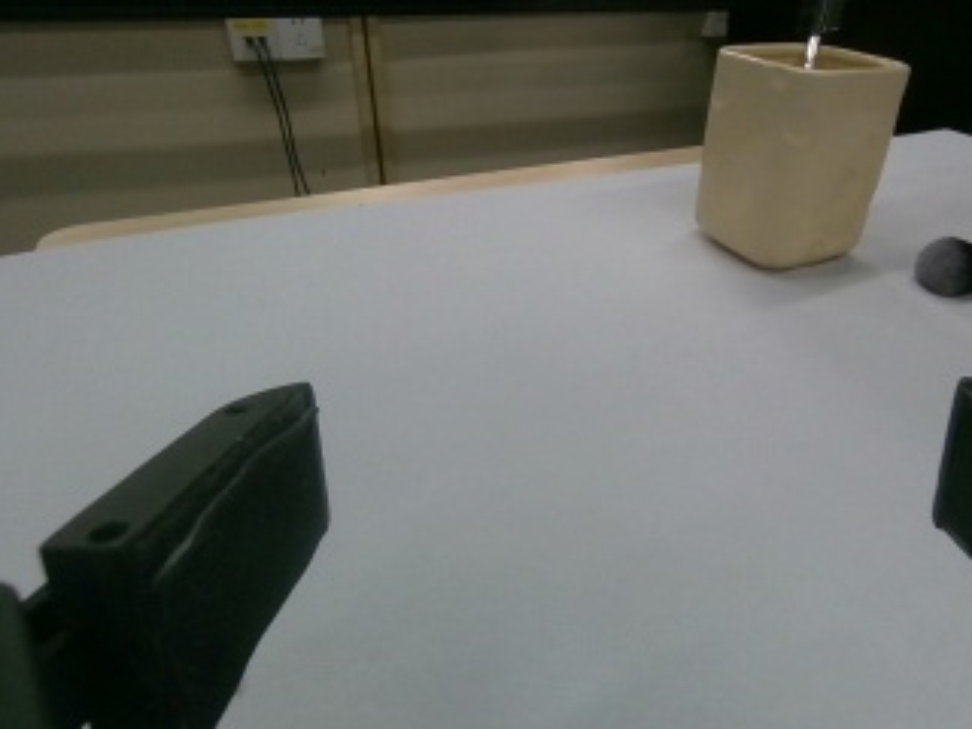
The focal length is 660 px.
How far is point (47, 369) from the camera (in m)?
0.276
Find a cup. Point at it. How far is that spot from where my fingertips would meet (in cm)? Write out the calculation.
Where the fingertips would meet: at (622, 409), depth ≈ 11.4 cm
Cup: at (800, 129), depth ≈ 32.7 cm
Forward = object depth − fingertip depth = 32.7 − 11.4 = 21.3 cm
Right of the fingertips ≈ 10.7 cm
Down from the fingertips ≈ -12.5 cm
Straight-line distance = √(forward² + right² + down²) = √(21.3² + 10.7² + (-12.5)²) = 26.9 cm
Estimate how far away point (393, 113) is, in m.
1.472
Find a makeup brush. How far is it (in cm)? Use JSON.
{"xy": [955, 265], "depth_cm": 35.3}
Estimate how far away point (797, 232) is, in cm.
35.8
